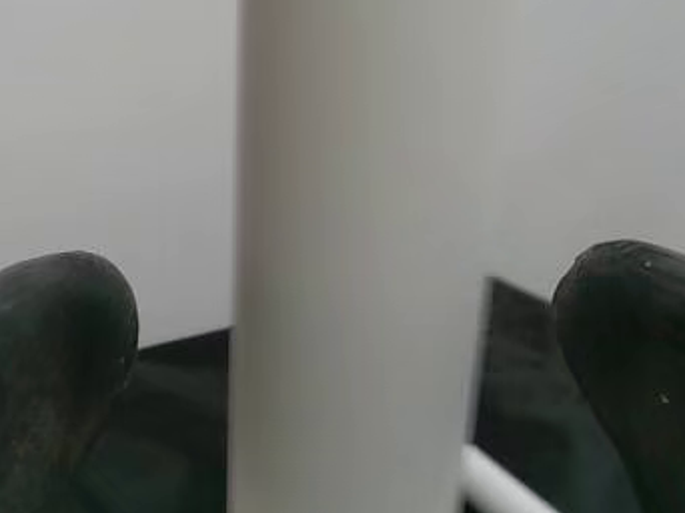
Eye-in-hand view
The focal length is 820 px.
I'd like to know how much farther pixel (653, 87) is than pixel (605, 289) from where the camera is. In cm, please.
74.6 centimeters
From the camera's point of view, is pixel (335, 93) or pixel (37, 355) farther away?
Pixel (335, 93)
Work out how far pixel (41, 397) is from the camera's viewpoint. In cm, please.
6.8 centimeters
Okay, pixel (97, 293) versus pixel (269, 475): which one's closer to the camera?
Pixel (97, 293)
